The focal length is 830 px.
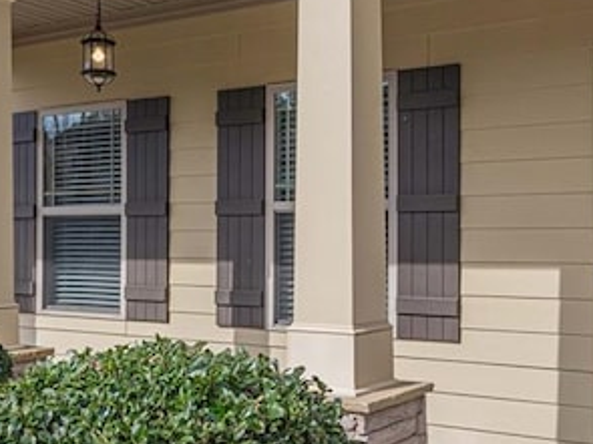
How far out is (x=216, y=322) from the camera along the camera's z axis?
5.37 m

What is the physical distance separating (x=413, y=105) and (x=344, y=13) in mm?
1713

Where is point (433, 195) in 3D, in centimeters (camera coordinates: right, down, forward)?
(74, -14, 449)

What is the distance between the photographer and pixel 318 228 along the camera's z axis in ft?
9.75

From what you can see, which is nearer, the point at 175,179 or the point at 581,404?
the point at 581,404

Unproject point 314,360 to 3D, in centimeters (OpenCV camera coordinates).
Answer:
(7, 49, 294)

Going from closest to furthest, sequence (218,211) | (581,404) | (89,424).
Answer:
(89,424), (581,404), (218,211)

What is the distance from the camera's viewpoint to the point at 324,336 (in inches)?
115

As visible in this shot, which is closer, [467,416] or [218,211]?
[467,416]

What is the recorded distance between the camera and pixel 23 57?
6.48 meters

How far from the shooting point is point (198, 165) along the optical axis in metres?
5.48

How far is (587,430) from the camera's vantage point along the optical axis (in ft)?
13.2

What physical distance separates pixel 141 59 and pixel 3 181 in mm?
1874

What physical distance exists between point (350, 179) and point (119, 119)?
3.39 meters

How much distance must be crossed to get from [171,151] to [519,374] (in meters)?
2.71

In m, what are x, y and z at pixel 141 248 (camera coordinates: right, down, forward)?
(-1.05, 0.18, 5.72)

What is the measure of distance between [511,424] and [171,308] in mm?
2405

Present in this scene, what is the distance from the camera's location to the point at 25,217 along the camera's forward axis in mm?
6358

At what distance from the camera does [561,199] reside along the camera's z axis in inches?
161

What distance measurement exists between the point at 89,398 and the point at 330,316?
44.1 inches

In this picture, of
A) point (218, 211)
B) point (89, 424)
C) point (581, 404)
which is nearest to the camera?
point (89, 424)

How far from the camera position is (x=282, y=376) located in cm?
215

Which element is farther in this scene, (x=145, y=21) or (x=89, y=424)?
(x=145, y=21)
